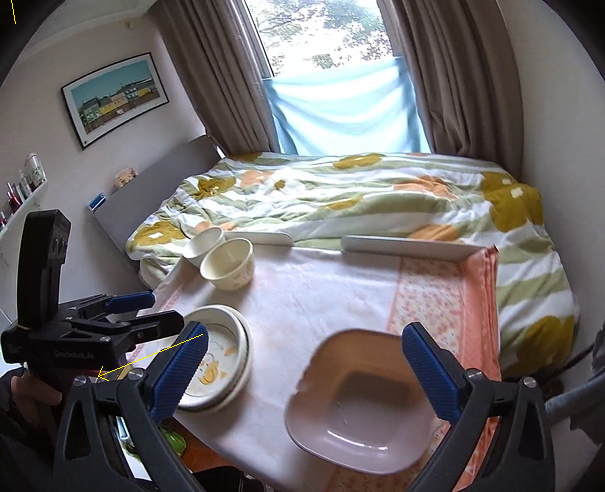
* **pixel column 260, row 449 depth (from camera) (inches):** 8.4
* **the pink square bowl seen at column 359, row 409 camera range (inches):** 9.0
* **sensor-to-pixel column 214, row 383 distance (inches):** 11.0
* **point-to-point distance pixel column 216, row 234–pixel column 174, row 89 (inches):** 61.7
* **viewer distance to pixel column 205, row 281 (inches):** 19.5
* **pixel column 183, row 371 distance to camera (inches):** 3.3
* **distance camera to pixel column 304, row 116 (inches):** 55.7
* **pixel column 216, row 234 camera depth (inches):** 21.8
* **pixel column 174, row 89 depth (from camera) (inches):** 47.3
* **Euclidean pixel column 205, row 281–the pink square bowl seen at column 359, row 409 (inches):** 16.3
